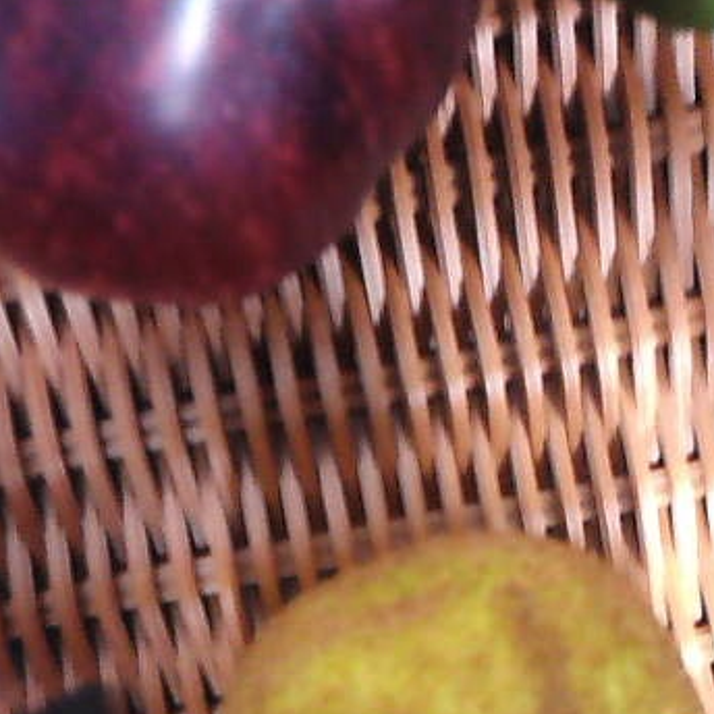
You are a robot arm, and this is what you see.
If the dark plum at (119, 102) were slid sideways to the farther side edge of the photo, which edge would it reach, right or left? right
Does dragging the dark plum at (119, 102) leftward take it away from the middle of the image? yes
